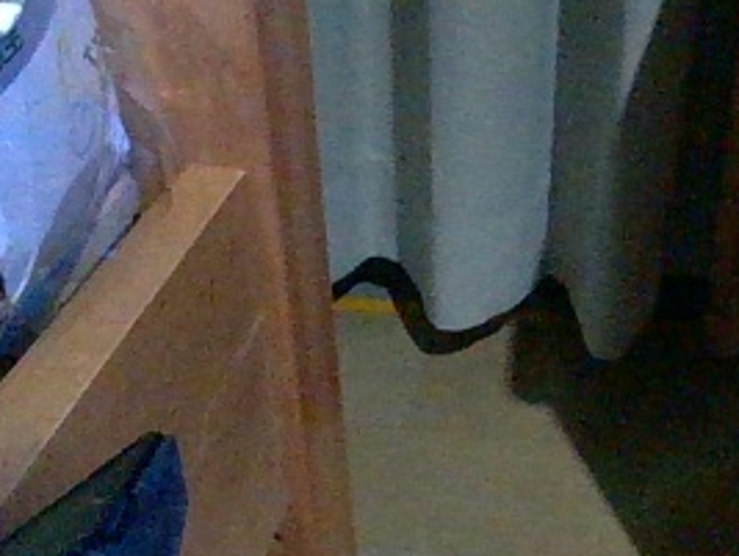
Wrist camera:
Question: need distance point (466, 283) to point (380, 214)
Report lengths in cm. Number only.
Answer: 9.2

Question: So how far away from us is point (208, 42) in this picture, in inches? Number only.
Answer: 14.4

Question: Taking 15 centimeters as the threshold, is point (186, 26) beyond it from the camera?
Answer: Yes

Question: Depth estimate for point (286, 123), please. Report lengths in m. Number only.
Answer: 0.411

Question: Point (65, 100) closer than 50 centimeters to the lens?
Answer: Yes

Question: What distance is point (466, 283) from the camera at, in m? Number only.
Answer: 0.913

